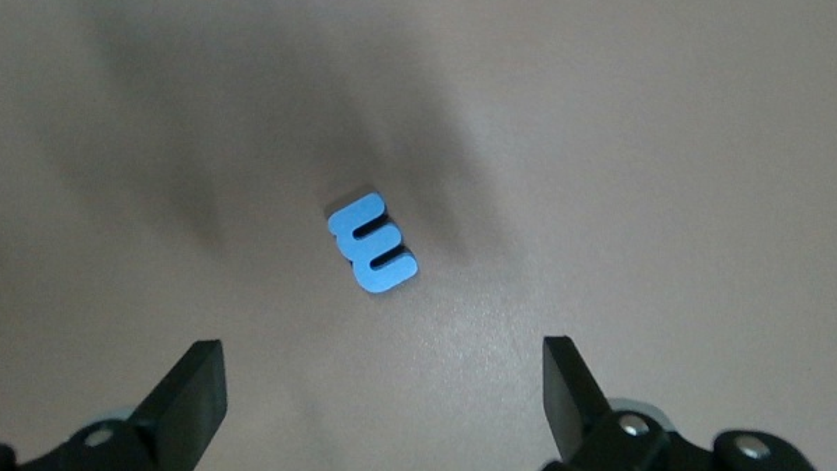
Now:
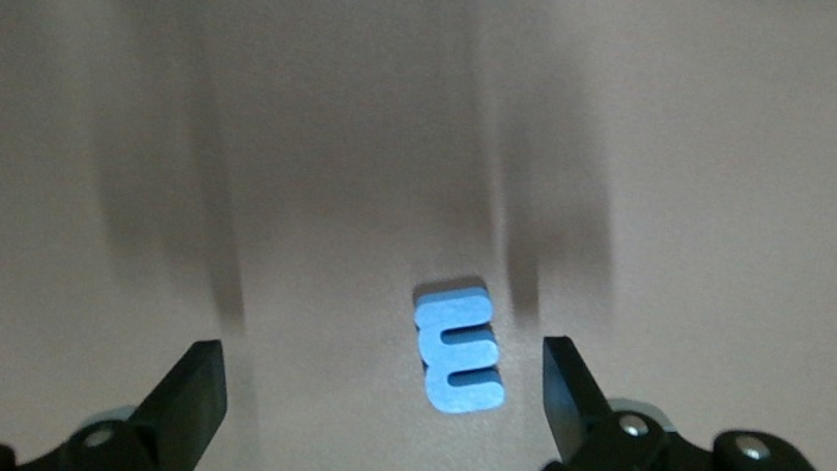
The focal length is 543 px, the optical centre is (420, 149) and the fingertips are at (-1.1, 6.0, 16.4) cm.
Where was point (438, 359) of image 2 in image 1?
[357, 254]
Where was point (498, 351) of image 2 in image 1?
[399, 231]
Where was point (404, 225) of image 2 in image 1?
[300, 164]
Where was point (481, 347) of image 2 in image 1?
[386, 233]
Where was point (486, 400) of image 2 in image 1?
[405, 272]
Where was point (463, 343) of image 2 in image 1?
[372, 235]
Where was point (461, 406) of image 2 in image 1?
[388, 283]
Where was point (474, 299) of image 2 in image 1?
[367, 198]
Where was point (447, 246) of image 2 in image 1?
[337, 169]
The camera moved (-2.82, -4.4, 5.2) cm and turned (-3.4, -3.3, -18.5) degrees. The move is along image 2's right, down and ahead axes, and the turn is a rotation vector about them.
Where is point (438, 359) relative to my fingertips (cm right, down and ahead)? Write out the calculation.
Same point in image 1: (357, 254)
Lens distortion: small
Corrected for the turn = (357, 254) rotated by (3.4, 3.3, 18.5) degrees = (364, 201)
Shift in y = 201 - 359 = -158 px
Pixels from centre = 201 - 149 = 52 px
Depth = (focal length * move down - pixels from centre * move ahead) / shift = (543 * (-4.4) - 52 * 5.2) / (-158) = (-2389.2 - 270.4) / (-158) = -2659.6 / (-158) = 16.8 cm
Right of the camera = (x - centre x) * depth / focal length = (438 - 420) * 16.8 / 543 = 0.6 cm
Down from the camera = (y - centre y) * depth / focal length = (359 - 149) * 16.8 / 543 = 6.5 cm
From the fingertips = (right, down, depth) - fingertips = (0.6, 6.5, 16.8) - (-1.1, 6.0, 16.4) = (1.7, 0.5, 0.4) cm
Is that point where the fingertips would close? yes
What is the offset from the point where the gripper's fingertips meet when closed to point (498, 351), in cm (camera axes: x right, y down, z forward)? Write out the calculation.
Same point in image 1: (399, 231)
Lens distortion: small
Corrected for the turn = (399, 231) rotated by (3.4, 3.3, 18.5) degrees = (410, 193)
Shift in y = 193 - 351 = -158 px
Pixels from centre = 193 - 149 = 44 px
Depth = (focal length * move down - pixels from centre * move ahead) / shift = (543 * (-4.4) - 44 * 5.2) / (-158) = (-2389.2 - 228.8) / (-158) = -2618 / (-158) = 16.6 cm
Right of the camera = (x - centre x) * depth / focal length = (498 - 420) * 16.6 / 543 = 2.4 cm
Down from the camera = (y - centre y) * depth / focal length = (351 - 149) * 16.6 / 543 = 6.2 cm
From the fingertips = (right, down, depth) - fingertips = (2.4, 6.2, 16.6) - (-1.1, 6.0, 16.4) = (3.5, 0.2, 0.2) cm
Is that point where the fingertips would close? maybe
